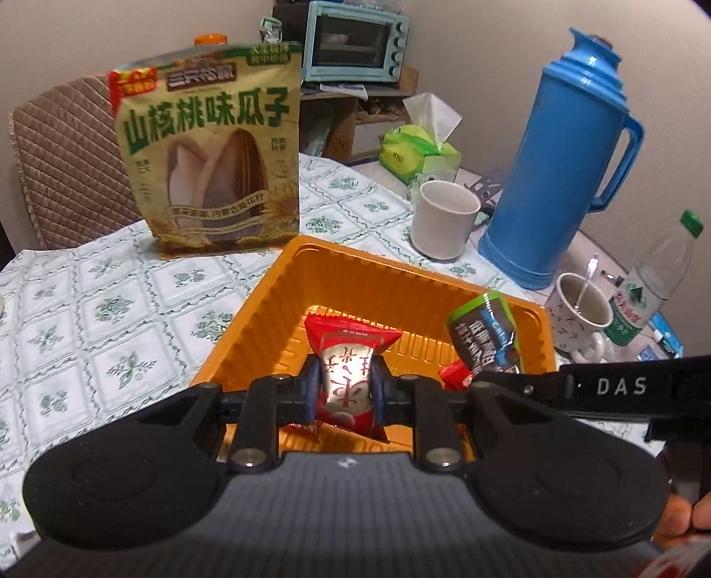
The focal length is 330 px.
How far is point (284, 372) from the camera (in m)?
0.29
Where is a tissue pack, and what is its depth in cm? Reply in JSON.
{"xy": [418, 147], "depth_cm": 55.8}
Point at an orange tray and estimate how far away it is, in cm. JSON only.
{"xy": [267, 285], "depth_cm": 28.0}
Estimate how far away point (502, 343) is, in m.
0.18
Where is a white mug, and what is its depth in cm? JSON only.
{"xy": [445, 218], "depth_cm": 39.0}
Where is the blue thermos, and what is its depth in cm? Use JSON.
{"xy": [560, 169], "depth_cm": 32.4}
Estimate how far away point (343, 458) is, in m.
0.06
